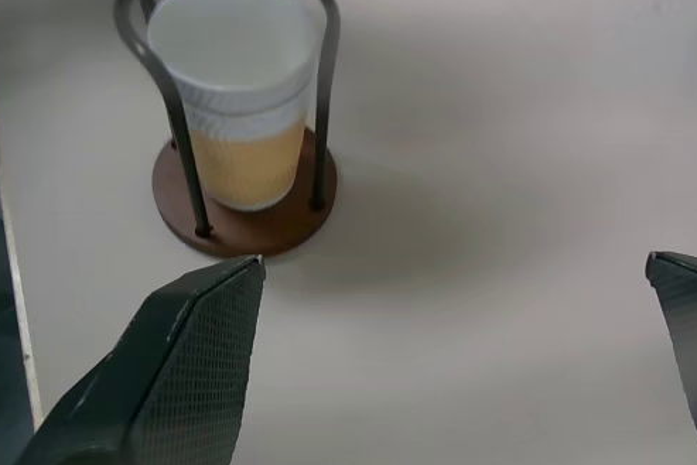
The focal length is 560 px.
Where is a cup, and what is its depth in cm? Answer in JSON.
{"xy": [236, 44], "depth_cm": 22.3}
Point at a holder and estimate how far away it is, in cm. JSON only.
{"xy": [208, 226], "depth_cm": 29.4}
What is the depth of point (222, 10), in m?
0.23
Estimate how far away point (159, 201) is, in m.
0.31
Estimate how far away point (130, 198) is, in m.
0.31
